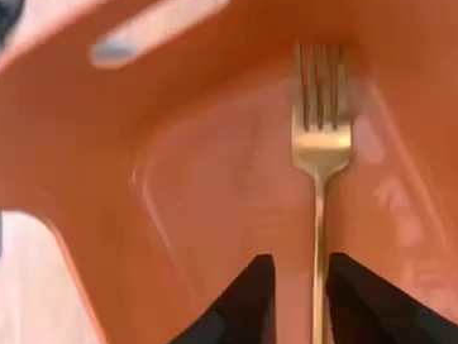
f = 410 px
[request] If we cropped this photo down to only its right half, would the gold fork at (319, 147) still be in it? Return JSON.
[reply] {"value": "yes"}
[request] Sliding the gold fork at (319, 147) straight sideways out of the frame, which way is the shorter trip, right or left? Return JSON.
[reply] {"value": "right"}
[request] Which vertical edge of the picture, right or left, is furthest from the orange tray at (81, 173)? Return JSON.
[reply] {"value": "right"}
